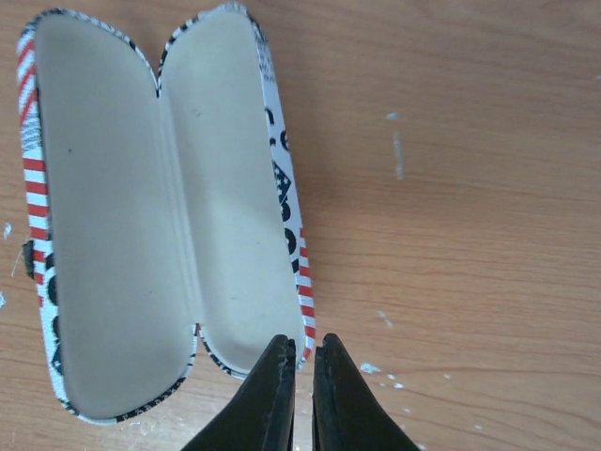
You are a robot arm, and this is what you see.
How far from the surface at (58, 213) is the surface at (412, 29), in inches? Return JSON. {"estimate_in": 6.9}
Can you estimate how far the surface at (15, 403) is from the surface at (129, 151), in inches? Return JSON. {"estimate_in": 5.8}
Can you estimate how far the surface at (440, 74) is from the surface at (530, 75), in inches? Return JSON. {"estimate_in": 1.7}
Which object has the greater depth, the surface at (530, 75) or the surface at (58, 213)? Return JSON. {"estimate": "surface at (530, 75)"}
